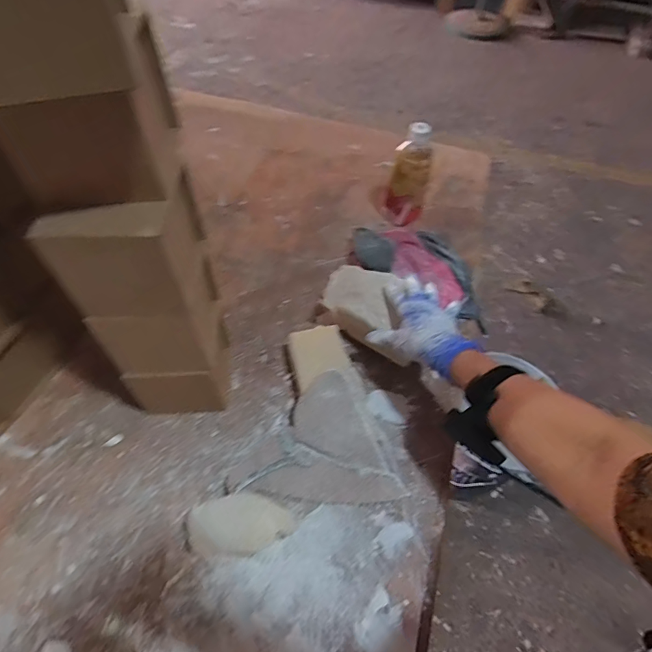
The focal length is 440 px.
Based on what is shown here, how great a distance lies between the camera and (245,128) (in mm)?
1001

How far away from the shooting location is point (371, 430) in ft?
1.904

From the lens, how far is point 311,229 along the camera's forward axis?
0.817 meters

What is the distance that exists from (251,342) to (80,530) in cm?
32.4

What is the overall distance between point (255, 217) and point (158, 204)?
0.471 metres

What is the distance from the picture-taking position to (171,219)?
1.346ft

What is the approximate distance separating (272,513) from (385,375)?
0.259 m

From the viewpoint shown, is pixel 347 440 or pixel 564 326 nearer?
pixel 347 440

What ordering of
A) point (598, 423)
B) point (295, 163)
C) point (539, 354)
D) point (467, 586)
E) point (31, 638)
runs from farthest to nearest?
point (539, 354), point (467, 586), point (295, 163), point (31, 638), point (598, 423)

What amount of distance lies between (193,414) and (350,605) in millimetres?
312

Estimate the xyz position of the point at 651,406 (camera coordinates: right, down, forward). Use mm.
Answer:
(995, 247, 1360)

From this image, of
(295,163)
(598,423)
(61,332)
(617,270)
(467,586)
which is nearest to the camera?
(598,423)

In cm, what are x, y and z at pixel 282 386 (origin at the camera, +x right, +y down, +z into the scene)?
(-6.4, 8.9, 65.1)

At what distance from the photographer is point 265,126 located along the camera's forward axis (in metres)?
0.989

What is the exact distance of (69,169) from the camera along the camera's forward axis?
0.366 meters

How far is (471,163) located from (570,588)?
1.051m

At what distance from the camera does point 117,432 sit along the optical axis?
0.608m

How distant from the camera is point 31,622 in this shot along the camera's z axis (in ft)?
1.572

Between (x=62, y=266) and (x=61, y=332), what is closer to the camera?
(x=62, y=266)

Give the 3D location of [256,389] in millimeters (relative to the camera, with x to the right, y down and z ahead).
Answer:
(-102, 92, 648)

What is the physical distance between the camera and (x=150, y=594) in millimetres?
498

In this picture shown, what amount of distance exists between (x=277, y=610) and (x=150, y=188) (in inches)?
17.98
